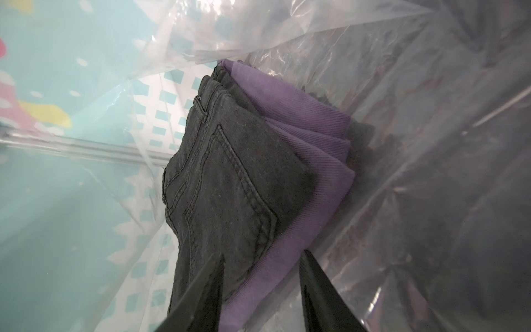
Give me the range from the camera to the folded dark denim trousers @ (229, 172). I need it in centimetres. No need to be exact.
16 cm

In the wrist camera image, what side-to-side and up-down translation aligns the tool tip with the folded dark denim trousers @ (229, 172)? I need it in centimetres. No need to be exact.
left 3 cm and up 1 cm

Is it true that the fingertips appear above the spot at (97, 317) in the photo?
yes

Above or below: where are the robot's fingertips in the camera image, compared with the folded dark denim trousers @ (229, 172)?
below

